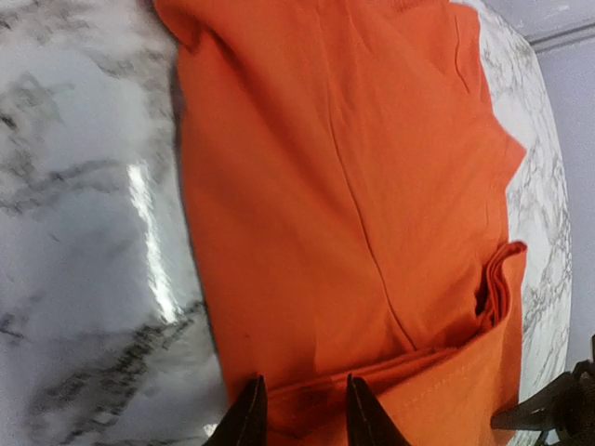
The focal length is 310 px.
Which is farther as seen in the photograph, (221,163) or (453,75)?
(453,75)

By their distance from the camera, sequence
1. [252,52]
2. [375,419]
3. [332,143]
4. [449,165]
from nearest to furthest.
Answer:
[375,419] → [252,52] → [332,143] → [449,165]

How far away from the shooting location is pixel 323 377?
0.112 meters

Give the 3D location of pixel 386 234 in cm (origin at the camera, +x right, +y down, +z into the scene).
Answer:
(3.4, 0.2, 12.6)

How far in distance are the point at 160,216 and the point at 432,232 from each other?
0.120 m

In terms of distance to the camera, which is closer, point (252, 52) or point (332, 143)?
point (252, 52)

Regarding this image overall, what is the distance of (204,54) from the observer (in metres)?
0.084

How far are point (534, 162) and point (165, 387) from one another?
1.296 ft

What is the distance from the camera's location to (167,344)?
0.288ft

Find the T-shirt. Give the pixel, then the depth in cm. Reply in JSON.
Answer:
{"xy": [344, 186], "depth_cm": 11.3}

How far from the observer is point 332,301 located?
112mm

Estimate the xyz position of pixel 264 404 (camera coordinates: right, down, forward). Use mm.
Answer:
(-13, 59, 94)

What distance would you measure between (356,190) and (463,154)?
0.088 metres

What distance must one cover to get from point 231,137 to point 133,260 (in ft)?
0.156

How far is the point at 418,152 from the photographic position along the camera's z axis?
14.0cm

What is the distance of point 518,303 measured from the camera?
0.656ft

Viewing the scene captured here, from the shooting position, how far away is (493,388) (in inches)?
7.60

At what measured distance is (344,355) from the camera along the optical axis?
0.383 feet
